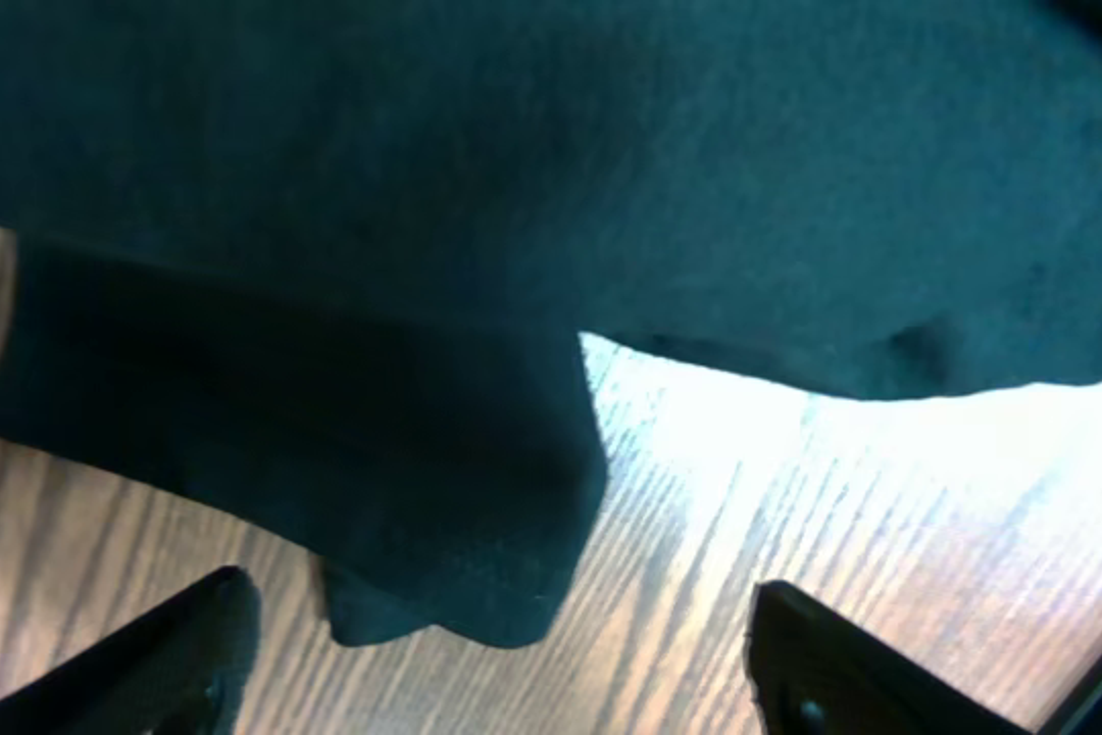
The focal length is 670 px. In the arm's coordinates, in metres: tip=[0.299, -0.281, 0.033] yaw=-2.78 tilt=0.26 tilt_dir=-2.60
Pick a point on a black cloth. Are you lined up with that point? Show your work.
Black cloth: at (264, 145)
Going straight down, the gripper lands at: (464, 494)
Offset right in the picture ≈ -0.026 m
Offset up in the picture ≈ 0.060 m
Picture right, in the arm's axes = (cos(yaw), sin(yaw)) = (cos(-2.78), sin(-2.78)) = (-0.935, -0.354)
Picture up, in the arm's axes = (-sin(yaw), cos(yaw)) = (0.354, -0.935)
Move = offset right · picture right + offset up · picture up = -0.026 · (-0.935, -0.354) + 0.060 · (0.354, -0.935) = (0.046, -0.047) m
New position = tip + move = (0.299, -0.281) + (0.046, -0.047) = (0.345, -0.328) m
Distance to move = √(0.046² + (-0.047)²) = 0.066 m
Lined up (within 0.02 m)? 0.066 ≥ 0.02, so no
